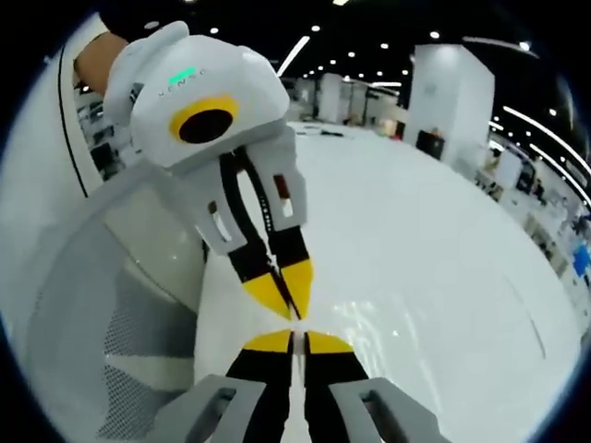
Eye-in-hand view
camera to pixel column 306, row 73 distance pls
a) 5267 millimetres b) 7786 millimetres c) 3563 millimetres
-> c
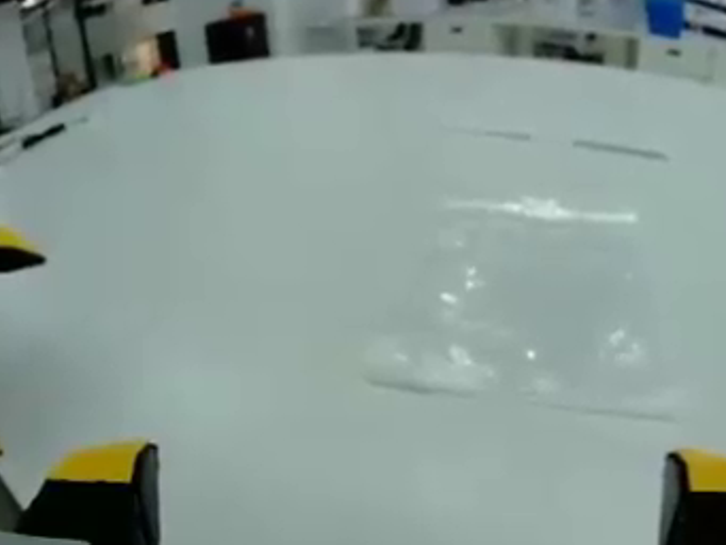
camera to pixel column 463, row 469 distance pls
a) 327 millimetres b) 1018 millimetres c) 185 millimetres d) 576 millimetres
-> c
